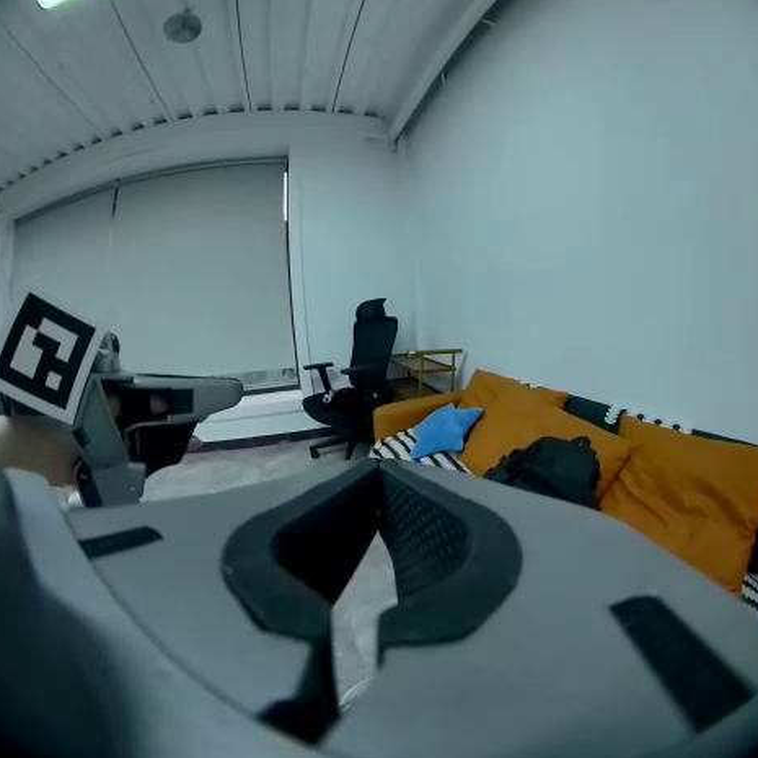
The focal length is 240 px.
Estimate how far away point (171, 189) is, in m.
1.57
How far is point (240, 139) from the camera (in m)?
1.51
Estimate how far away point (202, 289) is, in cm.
178.6
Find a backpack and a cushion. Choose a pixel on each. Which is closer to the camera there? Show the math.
Backpack: at (555, 468), depth ~ 51.9 cm
Cushion: at (442, 432), depth ~ 100.8 cm
Depths: 51.9 < 100.8
Closer: backpack
